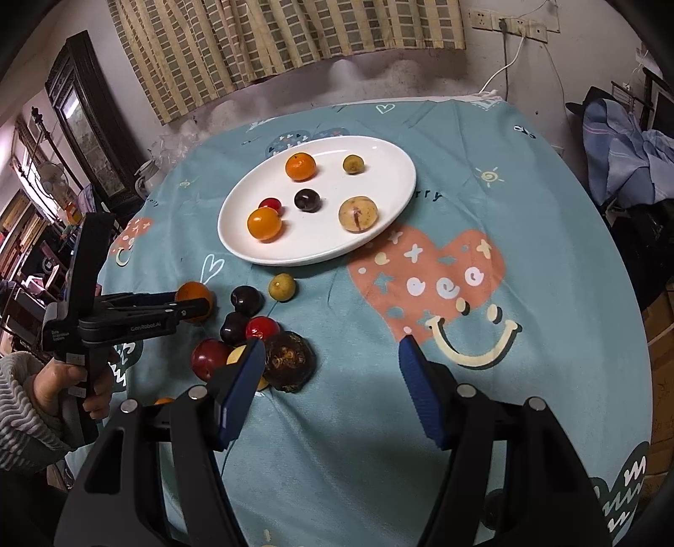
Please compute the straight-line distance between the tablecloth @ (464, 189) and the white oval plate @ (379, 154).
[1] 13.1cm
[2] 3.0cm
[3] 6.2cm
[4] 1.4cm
1
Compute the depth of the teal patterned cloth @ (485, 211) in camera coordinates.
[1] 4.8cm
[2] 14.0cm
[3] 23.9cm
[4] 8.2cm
3
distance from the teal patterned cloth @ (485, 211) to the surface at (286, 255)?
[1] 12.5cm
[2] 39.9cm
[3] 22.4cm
3
